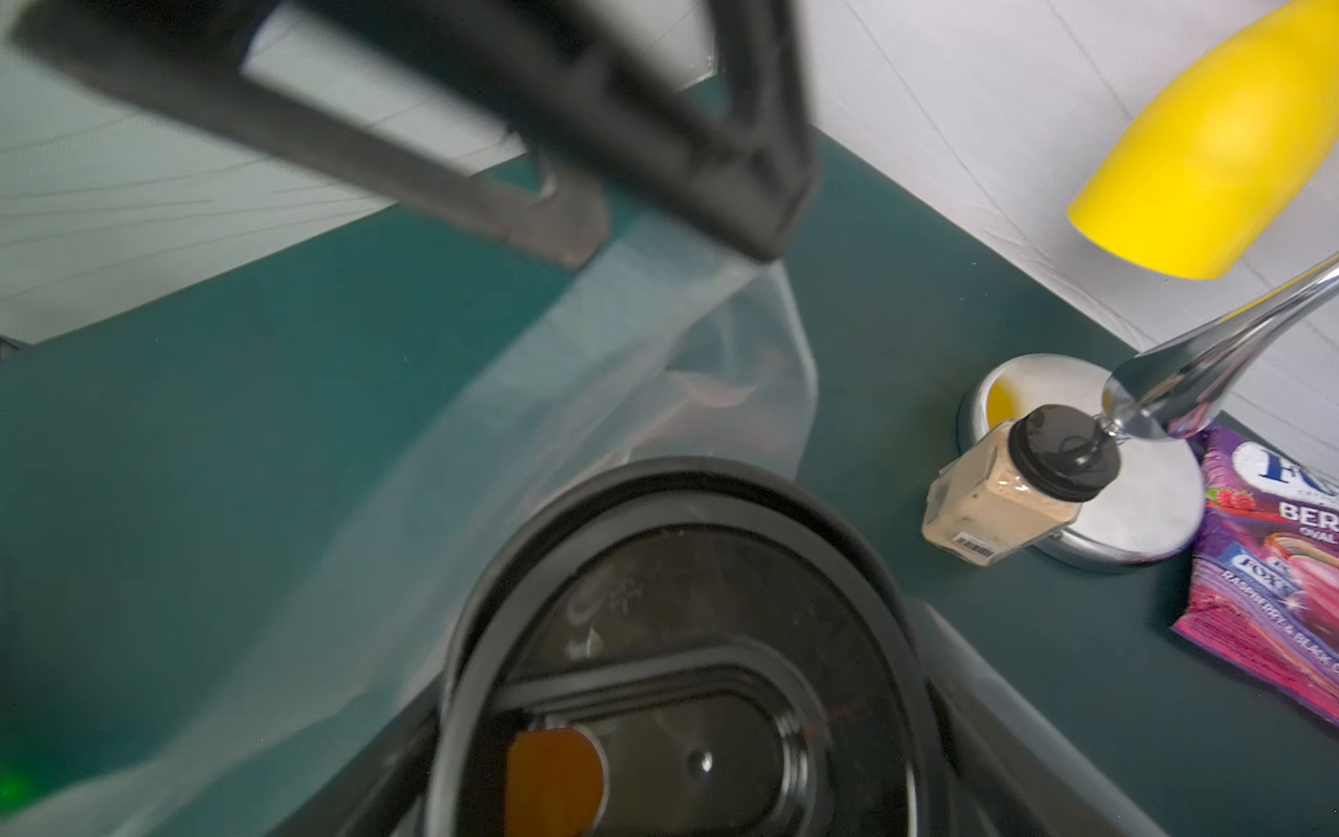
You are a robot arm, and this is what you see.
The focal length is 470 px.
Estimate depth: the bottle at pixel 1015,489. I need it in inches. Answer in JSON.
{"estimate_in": 9.4}
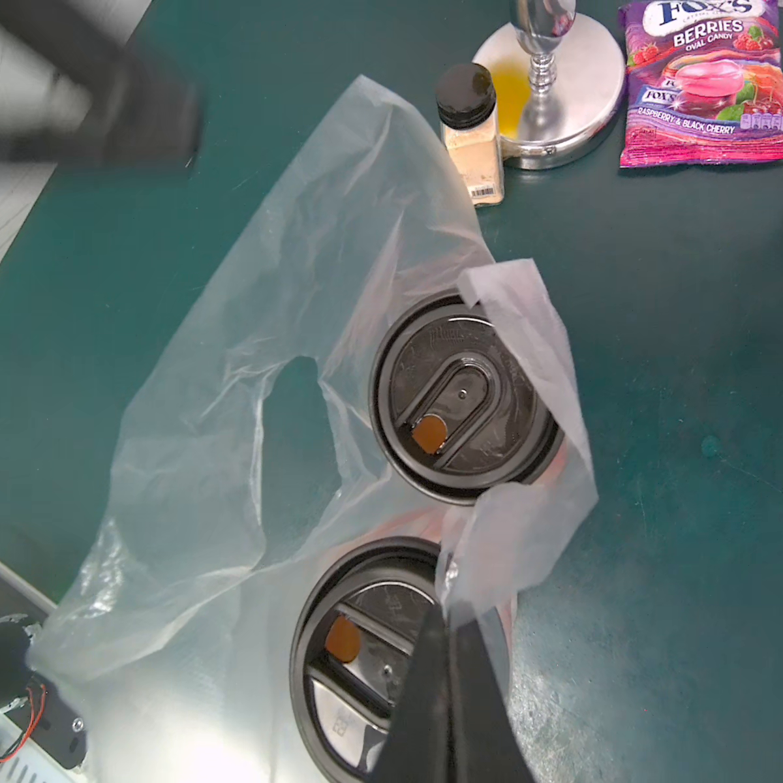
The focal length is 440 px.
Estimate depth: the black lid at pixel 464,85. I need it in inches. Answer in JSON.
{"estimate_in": 12.5}
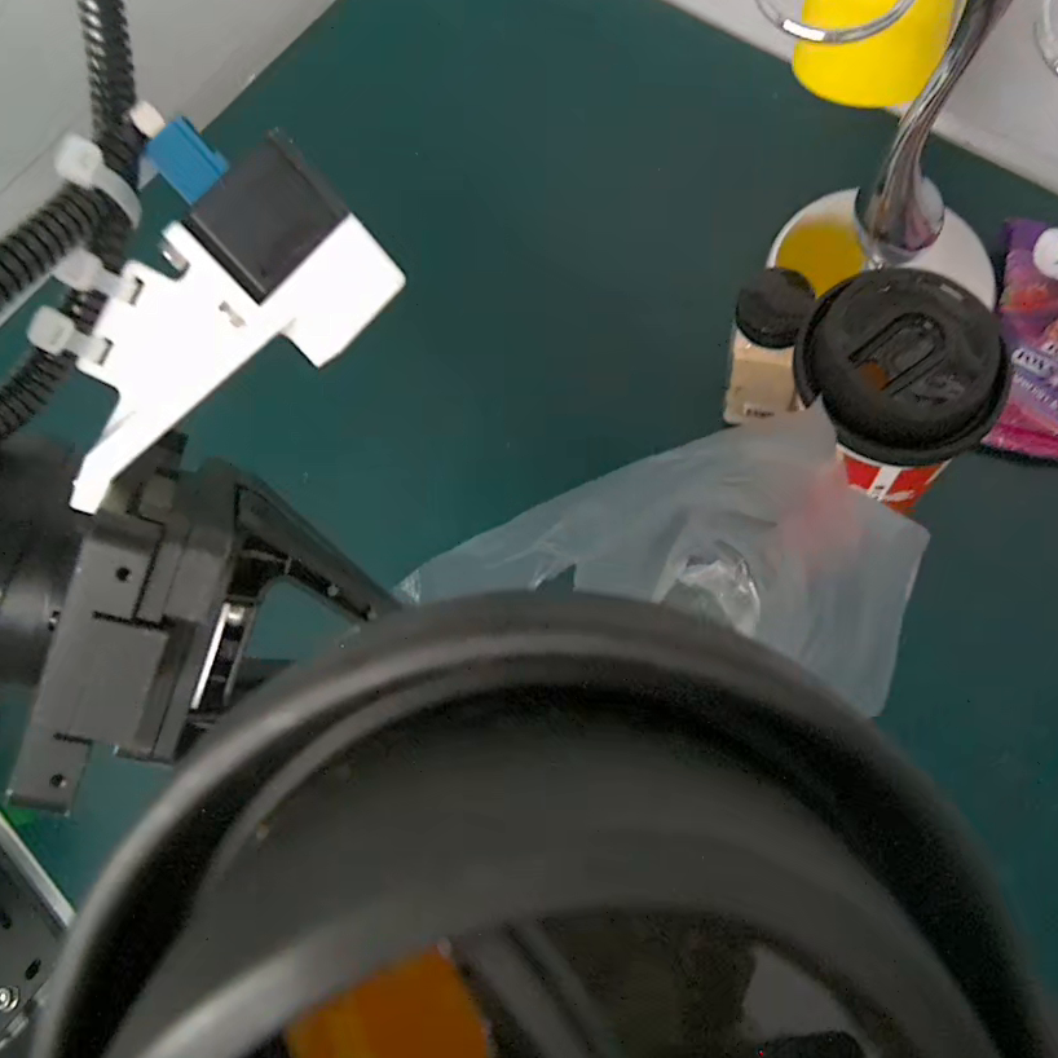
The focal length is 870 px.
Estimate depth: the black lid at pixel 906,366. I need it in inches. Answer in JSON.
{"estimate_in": 14.6}
